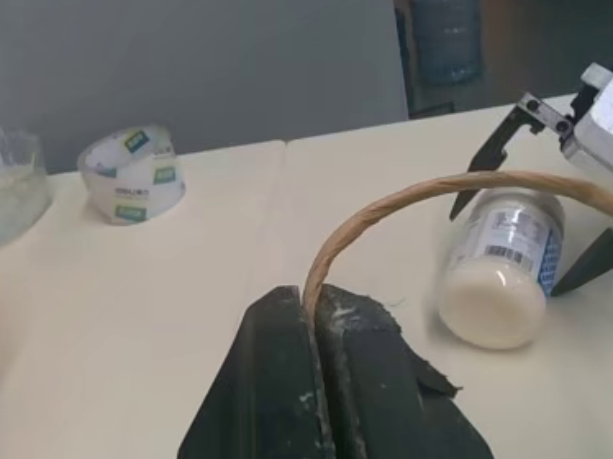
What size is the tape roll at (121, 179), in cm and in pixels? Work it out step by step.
Real size ≈ 8.4 cm
Edge pixels: (89, 190), (176, 161)
Apparent size = √((176 - 89)² + (190 - 161)²) = 92 px
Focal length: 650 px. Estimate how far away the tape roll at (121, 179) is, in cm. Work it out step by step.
Depth = focal length · real size / apparent size = 650 · 8.4 / 92 = 59.3 cm
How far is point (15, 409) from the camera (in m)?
0.428
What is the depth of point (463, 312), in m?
0.355
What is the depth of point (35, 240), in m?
0.617
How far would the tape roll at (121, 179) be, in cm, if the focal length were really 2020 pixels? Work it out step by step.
Depth = focal length · real size / apparent size = 2020 · 8.4 / 92 = 184.4 cm
